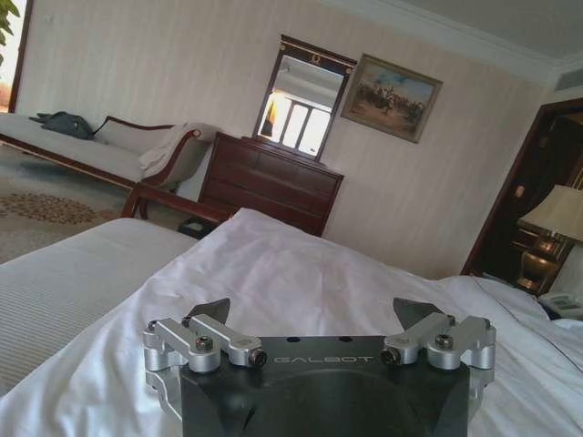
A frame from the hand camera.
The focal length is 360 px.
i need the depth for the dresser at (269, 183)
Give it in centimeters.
319.5 cm

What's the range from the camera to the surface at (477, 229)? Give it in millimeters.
3685 mm

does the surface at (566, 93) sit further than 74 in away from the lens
Yes

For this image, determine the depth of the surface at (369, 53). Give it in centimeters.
338.6 cm

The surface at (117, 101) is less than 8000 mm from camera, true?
Yes

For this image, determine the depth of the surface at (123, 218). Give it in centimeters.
159.4 cm

